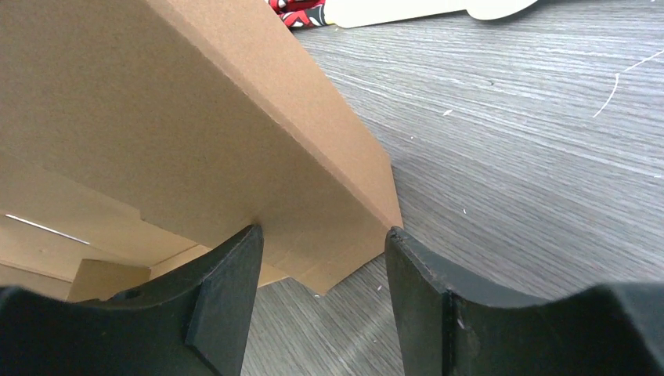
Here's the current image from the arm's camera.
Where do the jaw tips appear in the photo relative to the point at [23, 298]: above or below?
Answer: above
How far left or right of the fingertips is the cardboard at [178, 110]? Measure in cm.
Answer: left: 4.0 cm
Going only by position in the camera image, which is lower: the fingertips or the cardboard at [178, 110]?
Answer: the fingertips
